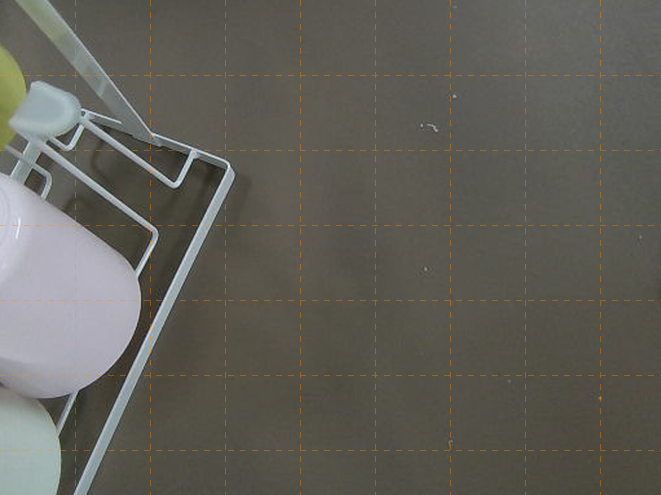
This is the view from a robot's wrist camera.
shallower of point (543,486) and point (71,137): point (543,486)
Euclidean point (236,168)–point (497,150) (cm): 16.3
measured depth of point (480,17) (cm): 40.0
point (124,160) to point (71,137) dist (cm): 4.1
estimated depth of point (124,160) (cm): 38.4
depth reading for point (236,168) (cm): 37.9
